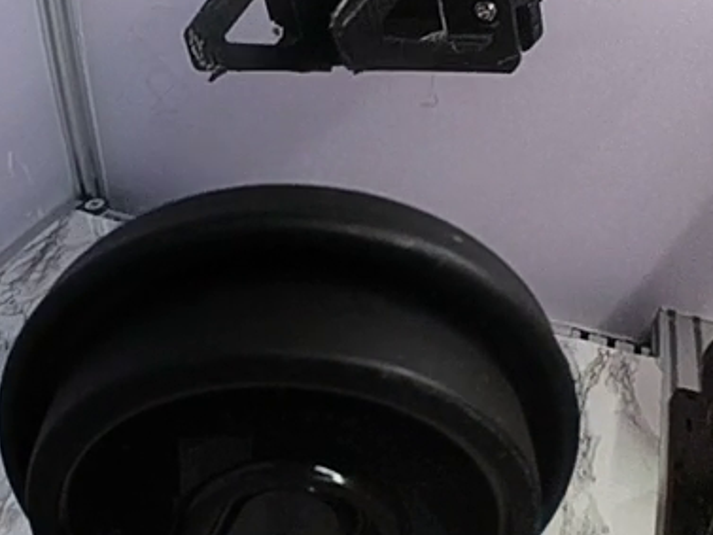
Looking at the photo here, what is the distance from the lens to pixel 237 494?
7.1cm

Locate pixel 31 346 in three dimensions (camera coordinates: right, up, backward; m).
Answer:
(-0.041, -0.010, -0.073)

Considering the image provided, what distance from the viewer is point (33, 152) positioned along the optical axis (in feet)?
2.322

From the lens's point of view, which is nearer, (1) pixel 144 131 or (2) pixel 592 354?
(2) pixel 592 354

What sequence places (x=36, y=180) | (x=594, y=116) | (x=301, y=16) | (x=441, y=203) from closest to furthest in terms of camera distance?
(x=301, y=16) → (x=594, y=116) → (x=441, y=203) → (x=36, y=180)

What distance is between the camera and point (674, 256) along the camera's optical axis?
1.958 ft

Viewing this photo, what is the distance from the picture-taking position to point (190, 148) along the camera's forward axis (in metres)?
0.733

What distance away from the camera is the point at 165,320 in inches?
2.59

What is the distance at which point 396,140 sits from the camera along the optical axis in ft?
2.088

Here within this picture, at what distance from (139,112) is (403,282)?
2.412 ft

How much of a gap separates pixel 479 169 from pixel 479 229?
7.0cm

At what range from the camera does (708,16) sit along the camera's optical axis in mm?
459

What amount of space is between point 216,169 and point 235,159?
0.033 m

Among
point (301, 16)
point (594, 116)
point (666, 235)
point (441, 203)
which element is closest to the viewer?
point (301, 16)

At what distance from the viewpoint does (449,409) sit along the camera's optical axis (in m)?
0.064

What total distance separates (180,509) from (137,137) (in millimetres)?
746

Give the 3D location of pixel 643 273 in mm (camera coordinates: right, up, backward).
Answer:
(299, -8, -619)

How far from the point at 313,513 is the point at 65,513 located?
3.2 centimetres

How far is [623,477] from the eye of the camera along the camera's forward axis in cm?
46.8

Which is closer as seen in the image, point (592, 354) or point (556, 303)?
point (592, 354)

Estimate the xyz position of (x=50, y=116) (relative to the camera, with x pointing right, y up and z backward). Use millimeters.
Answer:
(-381, 189, -718)

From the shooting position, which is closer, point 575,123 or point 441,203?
point 575,123

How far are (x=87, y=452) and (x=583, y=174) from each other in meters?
0.585
